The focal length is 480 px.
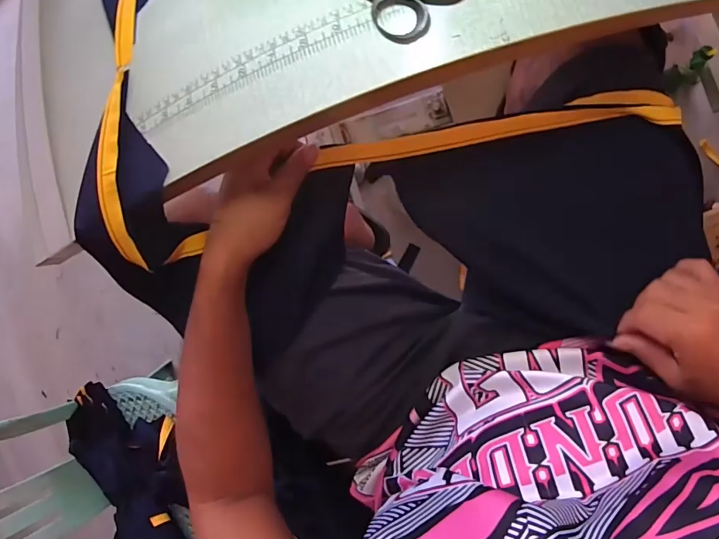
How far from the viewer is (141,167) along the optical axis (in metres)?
0.35

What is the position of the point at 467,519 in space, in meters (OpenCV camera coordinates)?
(0.056, 0.149, 0.249)

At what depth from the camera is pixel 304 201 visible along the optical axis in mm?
422

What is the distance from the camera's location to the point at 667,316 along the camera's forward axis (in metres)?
0.27

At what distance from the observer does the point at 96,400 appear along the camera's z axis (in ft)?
2.47

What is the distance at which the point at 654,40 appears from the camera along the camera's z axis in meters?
0.36

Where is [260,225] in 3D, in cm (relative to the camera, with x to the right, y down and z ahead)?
(-8.3, -3.5, 38.9)

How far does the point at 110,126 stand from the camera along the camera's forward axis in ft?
1.13

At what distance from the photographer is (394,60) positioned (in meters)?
0.29

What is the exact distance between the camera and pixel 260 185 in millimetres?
381

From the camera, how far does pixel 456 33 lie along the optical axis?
27.6 cm

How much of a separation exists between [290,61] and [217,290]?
185 millimetres

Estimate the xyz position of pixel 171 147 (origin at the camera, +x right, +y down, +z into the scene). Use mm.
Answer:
(-150, -89, 340)

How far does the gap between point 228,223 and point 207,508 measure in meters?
0.23
